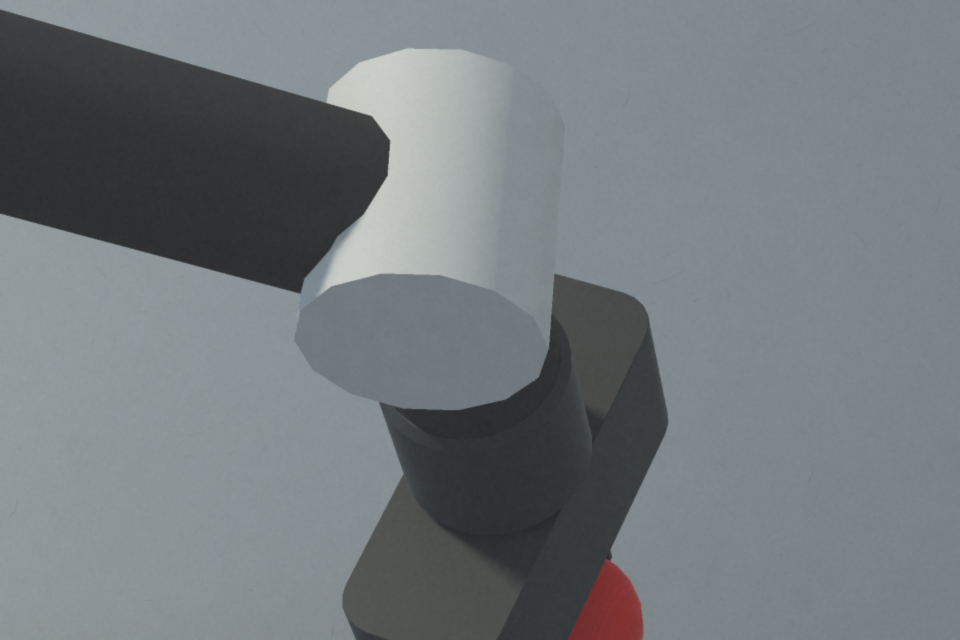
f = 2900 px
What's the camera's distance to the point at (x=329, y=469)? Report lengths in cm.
The image puts the point at (x=329, y=469) at a depth of 125.5 centimetres.
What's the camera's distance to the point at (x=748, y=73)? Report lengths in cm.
The image puts the point at (x=748, y=73) at a depth of 136.2 centimetres.
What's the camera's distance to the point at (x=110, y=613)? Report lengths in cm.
The image puts the point at (x=110, y=613) at a depth of 122.2 centimetres.
